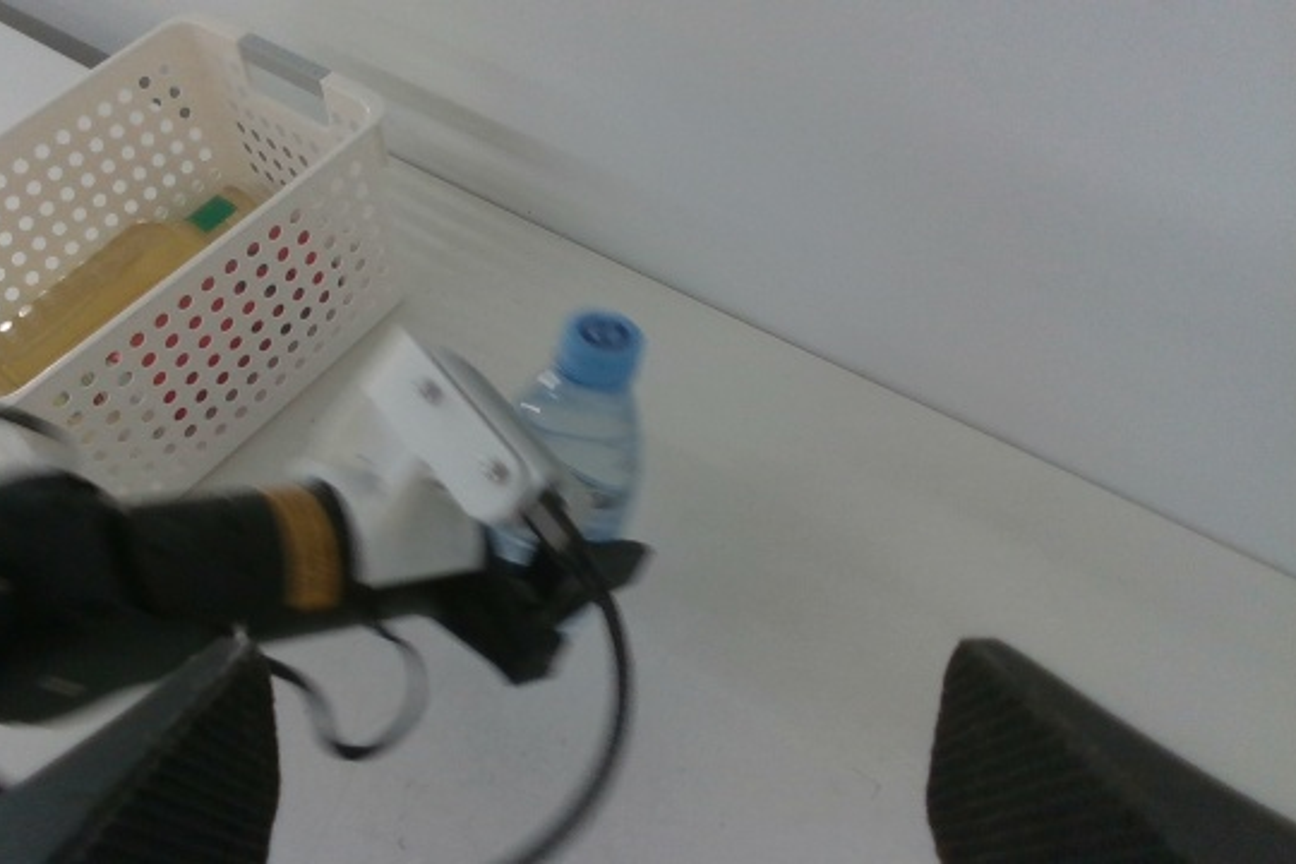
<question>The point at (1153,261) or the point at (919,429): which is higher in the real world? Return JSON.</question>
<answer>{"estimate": "point at (1153,261)"}</answer>
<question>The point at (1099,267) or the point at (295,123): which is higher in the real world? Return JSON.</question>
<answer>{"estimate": "point at (1099,267)"}</answer>
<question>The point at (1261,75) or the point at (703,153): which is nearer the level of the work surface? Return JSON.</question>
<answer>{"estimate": "point at (703,153)"}</answer>
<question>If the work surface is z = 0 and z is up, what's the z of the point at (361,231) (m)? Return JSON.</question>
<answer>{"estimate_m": 0.078}</answer>
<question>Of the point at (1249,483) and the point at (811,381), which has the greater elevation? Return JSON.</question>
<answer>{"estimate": "point at (1249,483)"}</answer>
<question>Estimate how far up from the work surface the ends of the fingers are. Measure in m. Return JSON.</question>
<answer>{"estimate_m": 0.399}</answer>
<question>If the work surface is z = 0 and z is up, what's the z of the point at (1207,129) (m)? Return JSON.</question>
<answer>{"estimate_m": 0.223}</answer>
